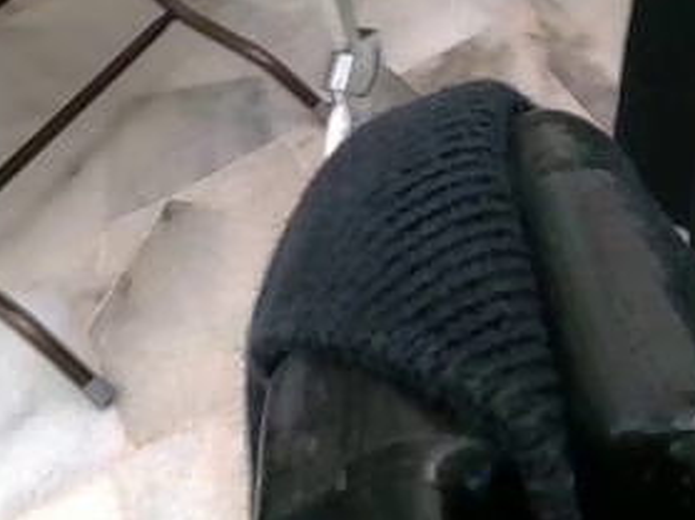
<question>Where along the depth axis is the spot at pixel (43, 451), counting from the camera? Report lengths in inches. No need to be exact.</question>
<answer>40 inches</answer>
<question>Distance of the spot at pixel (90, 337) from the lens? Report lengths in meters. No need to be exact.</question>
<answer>1.09 meters</answer>
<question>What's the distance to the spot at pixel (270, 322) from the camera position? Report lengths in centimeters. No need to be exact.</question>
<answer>7 centimeters</answer>
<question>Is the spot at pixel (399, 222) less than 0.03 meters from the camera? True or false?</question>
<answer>False</answer>
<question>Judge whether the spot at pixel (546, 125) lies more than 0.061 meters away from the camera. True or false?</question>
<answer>True</answer>
